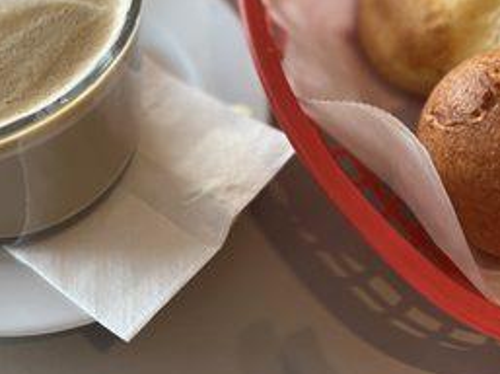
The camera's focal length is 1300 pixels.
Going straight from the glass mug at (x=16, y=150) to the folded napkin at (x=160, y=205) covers 5.3cm.
